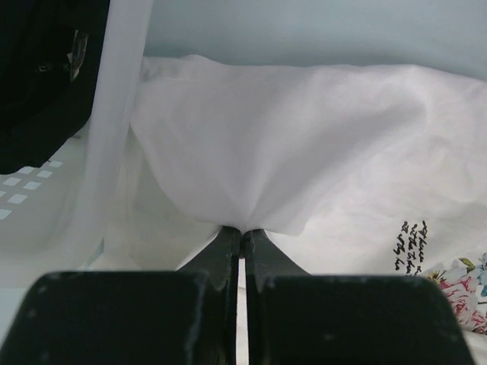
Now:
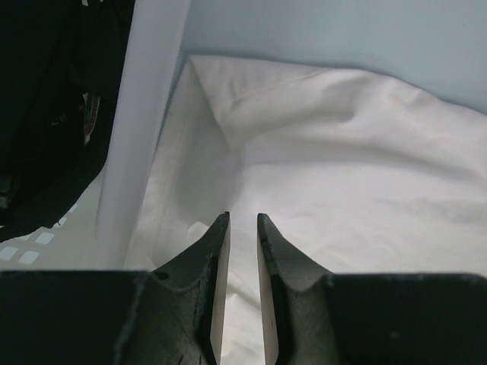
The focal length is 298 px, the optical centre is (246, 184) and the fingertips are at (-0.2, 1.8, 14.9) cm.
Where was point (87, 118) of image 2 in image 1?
[74, 58]
